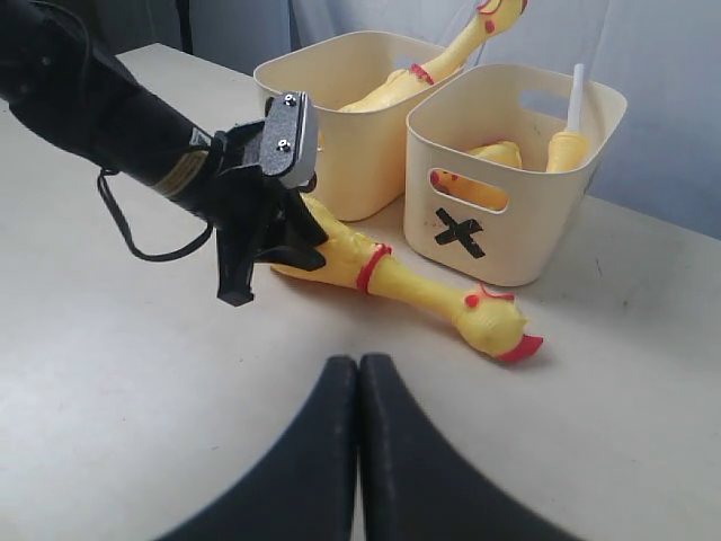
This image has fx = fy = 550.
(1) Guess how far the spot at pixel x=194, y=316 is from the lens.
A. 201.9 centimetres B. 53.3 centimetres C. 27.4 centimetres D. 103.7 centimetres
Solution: B.
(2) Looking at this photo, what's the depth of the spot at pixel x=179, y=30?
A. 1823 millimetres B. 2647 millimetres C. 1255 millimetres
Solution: C.
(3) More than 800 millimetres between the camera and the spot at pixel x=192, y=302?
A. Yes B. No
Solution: B.
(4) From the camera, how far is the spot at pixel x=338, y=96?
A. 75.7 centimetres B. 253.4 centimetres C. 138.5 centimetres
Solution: A.
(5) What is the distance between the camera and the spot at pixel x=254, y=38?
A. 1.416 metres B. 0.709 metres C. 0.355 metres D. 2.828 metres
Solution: A.
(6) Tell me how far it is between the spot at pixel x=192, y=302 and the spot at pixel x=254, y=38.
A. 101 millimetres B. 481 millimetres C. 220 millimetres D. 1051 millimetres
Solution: D.
